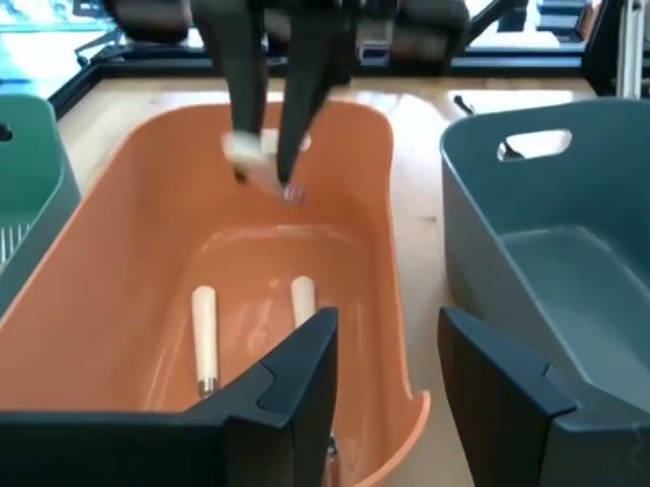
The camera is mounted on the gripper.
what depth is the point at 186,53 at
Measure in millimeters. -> 688 mm.
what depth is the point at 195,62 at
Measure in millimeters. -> 662 mm.
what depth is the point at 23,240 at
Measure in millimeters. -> 315 mm.
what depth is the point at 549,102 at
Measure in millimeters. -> 559 mm.
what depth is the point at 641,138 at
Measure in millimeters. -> 317 mm.
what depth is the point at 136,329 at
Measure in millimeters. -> 294 mm.
